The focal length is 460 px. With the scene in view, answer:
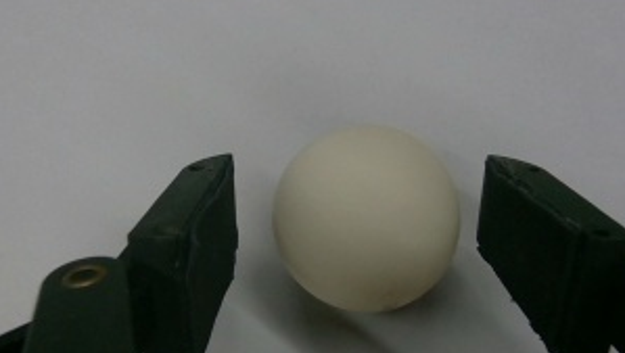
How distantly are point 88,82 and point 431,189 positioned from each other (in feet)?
0.352

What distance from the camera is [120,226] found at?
0.117 m

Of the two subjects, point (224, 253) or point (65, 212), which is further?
point (65, 212)

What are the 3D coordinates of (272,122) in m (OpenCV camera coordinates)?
(-0.011, -0.016, 0.131)

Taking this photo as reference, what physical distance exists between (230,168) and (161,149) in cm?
4.4

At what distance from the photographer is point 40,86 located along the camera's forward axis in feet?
0.444

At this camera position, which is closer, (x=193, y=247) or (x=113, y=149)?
(x=193, y=247)

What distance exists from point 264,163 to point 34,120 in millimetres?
68

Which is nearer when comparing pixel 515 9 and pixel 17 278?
pixel 17 278

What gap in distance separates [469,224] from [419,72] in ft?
0.166

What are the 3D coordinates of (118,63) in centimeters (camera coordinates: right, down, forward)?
(-6.0, -3.5, 13.9)

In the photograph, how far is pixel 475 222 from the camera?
0.388ft

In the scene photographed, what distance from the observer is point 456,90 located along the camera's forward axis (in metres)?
0.137

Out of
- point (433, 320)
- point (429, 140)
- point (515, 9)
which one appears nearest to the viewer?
point (433, 320)

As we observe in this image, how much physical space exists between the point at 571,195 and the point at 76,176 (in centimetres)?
11.7

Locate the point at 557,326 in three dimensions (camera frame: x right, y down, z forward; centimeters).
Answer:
(3.9, 2.4, 7.2)

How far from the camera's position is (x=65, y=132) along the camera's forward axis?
0.129 metres

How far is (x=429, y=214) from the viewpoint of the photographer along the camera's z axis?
8.6cm

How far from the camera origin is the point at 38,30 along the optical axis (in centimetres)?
14.5

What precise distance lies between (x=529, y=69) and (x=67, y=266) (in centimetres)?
13.6

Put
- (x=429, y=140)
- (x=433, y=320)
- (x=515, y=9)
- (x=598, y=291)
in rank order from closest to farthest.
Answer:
(x=598, y=291) → (x=433, y=320) → (x=429, y=140) → (x=515, y=9)

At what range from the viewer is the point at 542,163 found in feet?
0.414

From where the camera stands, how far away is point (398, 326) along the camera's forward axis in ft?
0.350
